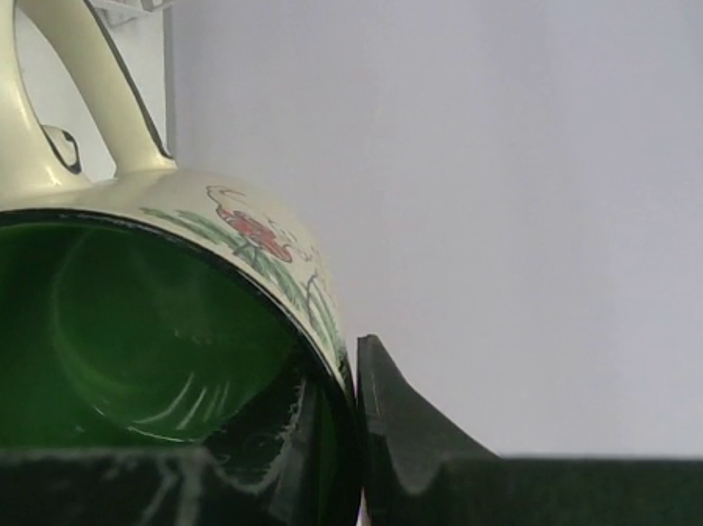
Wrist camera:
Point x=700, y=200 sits 0.473 metres from the camera.
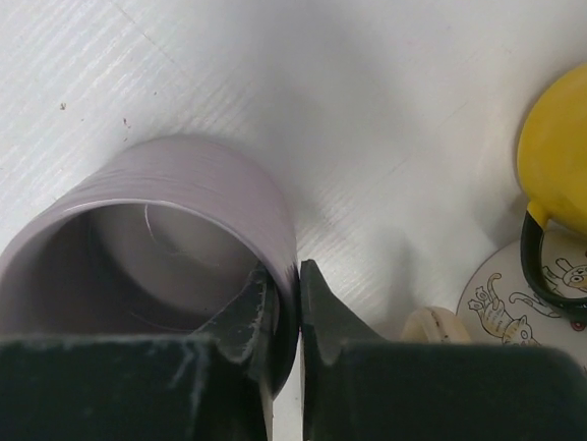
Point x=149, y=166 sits 0.129 metres from the camera.
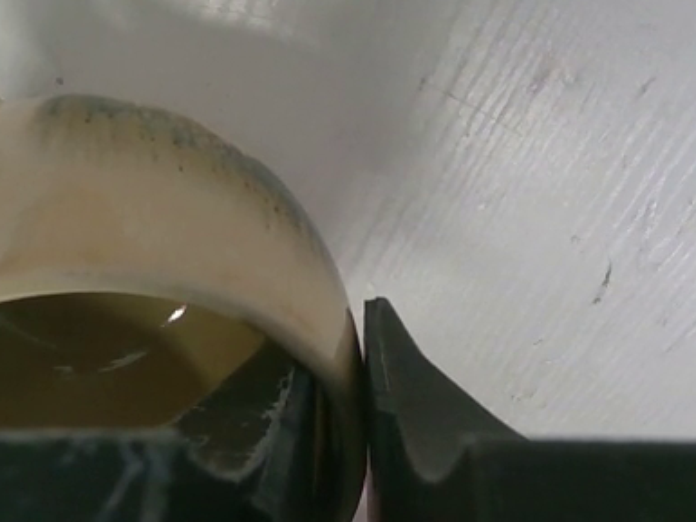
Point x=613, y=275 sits 0.190 metres from the camera.
